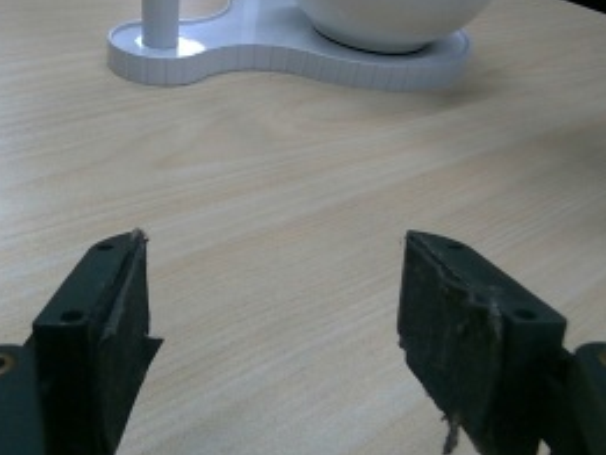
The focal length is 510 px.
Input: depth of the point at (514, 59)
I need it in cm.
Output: 39.3 cm
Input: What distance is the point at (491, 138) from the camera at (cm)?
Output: 28.5 cm
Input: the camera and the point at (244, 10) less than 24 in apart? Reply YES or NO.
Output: YES
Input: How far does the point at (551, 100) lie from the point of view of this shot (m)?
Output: 0.343 m
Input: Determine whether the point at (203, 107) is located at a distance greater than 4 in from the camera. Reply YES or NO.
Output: YES
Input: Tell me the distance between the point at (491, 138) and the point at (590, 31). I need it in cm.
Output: 28.3 cm
